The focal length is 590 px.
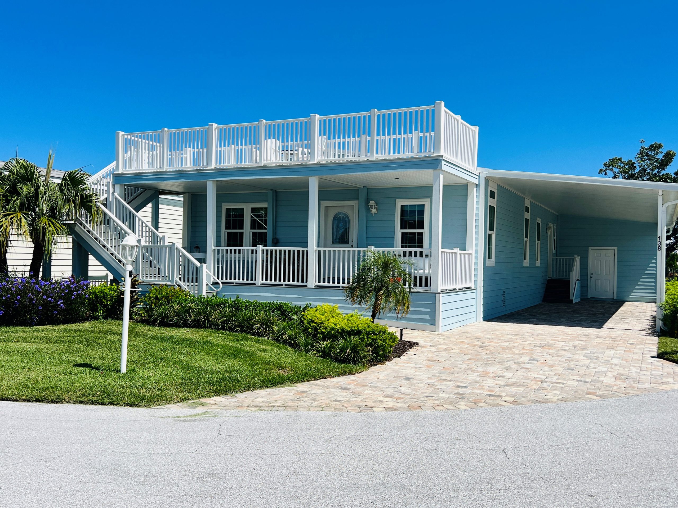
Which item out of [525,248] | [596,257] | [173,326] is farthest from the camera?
[596,257]

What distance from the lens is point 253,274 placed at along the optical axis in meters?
16.5

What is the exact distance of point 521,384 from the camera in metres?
7.81

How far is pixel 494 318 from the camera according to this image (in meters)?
16.1

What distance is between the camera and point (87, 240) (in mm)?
14734

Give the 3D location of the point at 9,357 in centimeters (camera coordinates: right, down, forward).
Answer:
(-489, 154, 871)

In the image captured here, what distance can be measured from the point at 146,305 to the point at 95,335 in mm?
2164

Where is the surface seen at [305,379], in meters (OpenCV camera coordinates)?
(-0.45, 1.69, 7.95)

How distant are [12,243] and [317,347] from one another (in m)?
12.3

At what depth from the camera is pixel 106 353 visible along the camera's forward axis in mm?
9109

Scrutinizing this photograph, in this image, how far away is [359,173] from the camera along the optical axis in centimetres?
1349

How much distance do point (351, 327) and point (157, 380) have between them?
131 inches

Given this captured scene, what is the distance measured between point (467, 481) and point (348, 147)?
409 inches

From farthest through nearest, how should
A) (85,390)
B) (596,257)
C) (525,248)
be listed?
(596,257), (525,248), (85,390)

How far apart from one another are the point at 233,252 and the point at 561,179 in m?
8.32

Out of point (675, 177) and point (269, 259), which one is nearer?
point (269, 259)

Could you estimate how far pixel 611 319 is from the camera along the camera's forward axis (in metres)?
16.1

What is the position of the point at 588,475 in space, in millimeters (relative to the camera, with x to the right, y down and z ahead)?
(1823, 1618, 4293)

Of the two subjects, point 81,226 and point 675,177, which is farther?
point 675,177

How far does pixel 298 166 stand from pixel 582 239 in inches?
561

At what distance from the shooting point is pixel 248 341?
1053cm

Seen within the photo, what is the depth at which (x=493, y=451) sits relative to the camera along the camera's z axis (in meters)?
4.89

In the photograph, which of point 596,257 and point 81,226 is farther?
point 596,257
